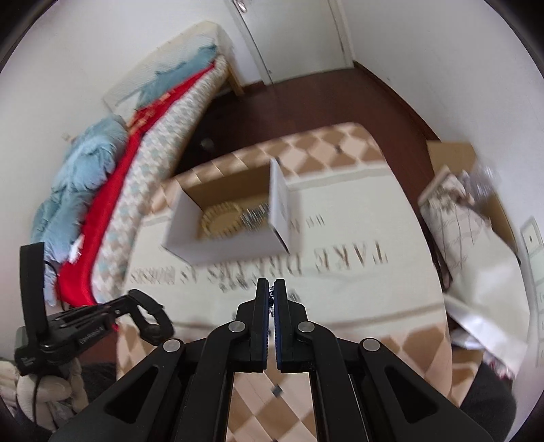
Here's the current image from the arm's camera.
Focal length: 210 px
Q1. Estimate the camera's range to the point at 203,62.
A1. Approx. 120.3 centimetres

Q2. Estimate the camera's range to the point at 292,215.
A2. Approx. 32.5 centimetres

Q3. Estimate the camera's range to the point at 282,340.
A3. Approx. 7.2 centimetres

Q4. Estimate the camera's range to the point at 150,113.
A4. Approx. 110.1 centimetres

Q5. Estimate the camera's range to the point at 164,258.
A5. Approx. 37.8 centimetres

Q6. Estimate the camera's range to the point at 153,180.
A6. Approx. 61.0 centimetres

